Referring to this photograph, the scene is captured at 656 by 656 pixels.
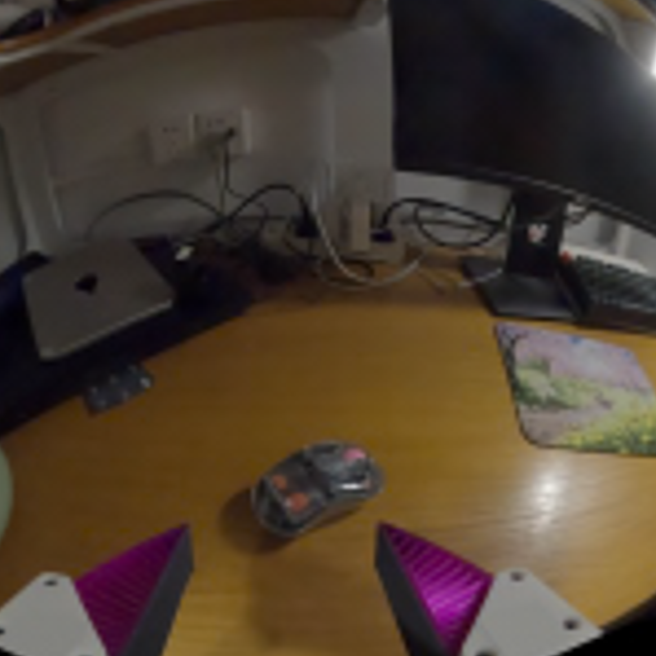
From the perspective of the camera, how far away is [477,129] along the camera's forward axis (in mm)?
393

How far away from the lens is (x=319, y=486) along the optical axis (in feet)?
0.819

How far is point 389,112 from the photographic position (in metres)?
0.590

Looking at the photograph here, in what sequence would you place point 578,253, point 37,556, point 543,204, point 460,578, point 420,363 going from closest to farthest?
point 460,578
point 37,556
point 420,363
point 543,204
point 578,253

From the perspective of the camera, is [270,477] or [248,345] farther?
[248,345]

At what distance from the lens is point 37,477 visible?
0.851ft

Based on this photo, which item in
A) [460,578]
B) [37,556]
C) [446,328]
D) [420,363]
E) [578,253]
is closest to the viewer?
[460,578]

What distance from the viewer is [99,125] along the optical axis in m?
0.560

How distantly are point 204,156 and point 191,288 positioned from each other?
30.8 cm

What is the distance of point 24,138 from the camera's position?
1.658 ft

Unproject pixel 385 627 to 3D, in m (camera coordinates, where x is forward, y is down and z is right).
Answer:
(0.188, 0.186, 0.043)

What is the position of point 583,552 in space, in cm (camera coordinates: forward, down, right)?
(22.1, 17.0, 22.0)

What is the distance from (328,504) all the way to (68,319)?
37.2 cm

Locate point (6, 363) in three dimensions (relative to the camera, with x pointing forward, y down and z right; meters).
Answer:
(0.344, 0.026, -0.385)

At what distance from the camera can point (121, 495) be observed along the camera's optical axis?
0.259 metres

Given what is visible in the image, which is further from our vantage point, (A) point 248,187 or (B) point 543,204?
(A) point 248,187

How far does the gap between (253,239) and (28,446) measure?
47.6 centimetres

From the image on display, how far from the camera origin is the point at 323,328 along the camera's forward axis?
0.466 meters

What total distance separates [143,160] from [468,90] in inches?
22.21

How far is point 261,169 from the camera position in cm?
64.8

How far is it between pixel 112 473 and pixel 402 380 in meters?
0.295

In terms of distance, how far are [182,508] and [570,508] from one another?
0.329 meters

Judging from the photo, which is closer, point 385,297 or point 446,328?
point 446,328
